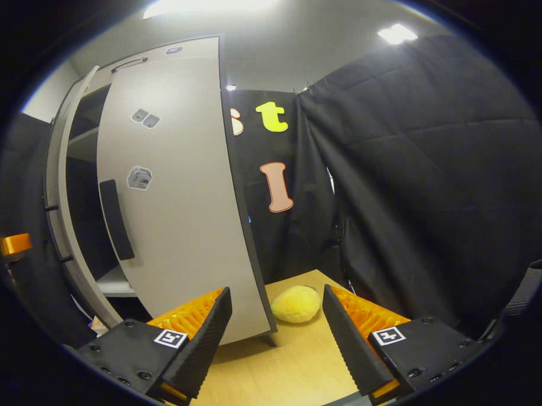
> Depth estimate for the spot at x=247, y=331, please. (Unit: millimeters)
Approximately 352 mm
> distance camera the spot at x=262, y=235
(Unit: millimeters)
Approximately 982 mm
> What distance separates the spot at x=167, y=190 from the camera? (Unit: millimeters)
Approximately 272 mm
> Less than 100 mm from the camera: is that where the spot at x=216, y=246 is? Write 1 for yes and 0 for no.
0
